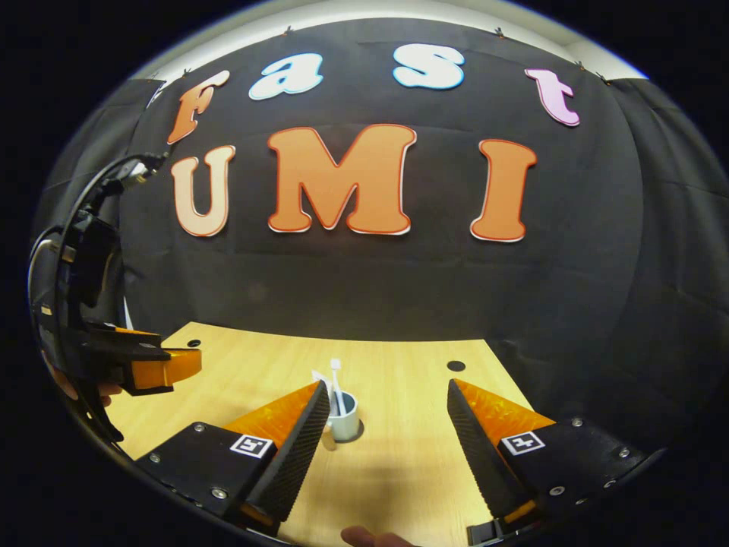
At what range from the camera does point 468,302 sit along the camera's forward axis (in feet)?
2.15

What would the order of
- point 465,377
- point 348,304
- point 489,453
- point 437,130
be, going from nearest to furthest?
point 489,453, point 437,130, point 465,377, point 348,304

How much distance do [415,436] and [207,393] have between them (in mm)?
505

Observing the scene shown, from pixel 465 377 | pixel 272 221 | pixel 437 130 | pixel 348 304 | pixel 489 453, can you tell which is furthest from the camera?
pixel 348 304

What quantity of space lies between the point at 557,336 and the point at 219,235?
1.15m

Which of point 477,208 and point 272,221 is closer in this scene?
point 477,208

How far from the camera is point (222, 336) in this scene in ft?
2.44

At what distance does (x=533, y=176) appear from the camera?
1.580 feet

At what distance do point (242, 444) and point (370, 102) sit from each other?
27.41 inches

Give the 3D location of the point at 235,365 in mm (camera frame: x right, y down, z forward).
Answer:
(-379, 294, 589)

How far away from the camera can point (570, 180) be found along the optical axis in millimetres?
454

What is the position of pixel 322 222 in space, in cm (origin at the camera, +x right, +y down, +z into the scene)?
(-11.0, -14.8, 61.1)

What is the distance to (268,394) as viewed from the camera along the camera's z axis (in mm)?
485

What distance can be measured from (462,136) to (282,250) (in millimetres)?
590

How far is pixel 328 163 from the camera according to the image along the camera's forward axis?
54.6cm

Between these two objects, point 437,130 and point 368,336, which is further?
point 368,336

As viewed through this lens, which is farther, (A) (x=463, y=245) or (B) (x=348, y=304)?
(B) (x=348, y=304)

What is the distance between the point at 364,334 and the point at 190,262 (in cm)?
67.1

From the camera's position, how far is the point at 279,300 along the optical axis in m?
0.73

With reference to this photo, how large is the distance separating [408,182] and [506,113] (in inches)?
14.63

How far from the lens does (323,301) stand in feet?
2.32

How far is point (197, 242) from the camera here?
0.68 m

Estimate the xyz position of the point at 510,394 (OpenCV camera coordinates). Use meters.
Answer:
(0.351, 0.335, 0.445)
